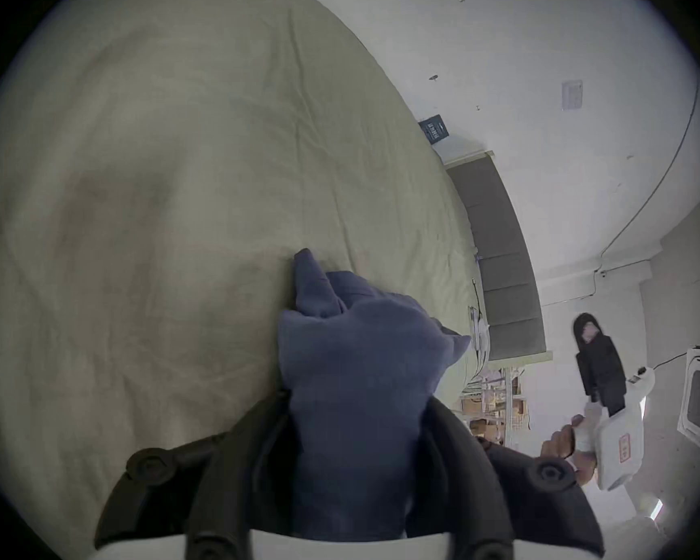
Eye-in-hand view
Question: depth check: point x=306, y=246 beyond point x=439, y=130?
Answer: No

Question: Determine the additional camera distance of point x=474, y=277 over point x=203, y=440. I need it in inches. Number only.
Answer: 32.4

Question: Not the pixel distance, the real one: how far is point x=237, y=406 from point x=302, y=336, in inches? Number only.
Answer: 1.6

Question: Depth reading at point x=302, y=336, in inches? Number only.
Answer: 3.7

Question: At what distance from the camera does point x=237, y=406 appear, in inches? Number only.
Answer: 3.0

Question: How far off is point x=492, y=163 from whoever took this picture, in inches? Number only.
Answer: 42.0

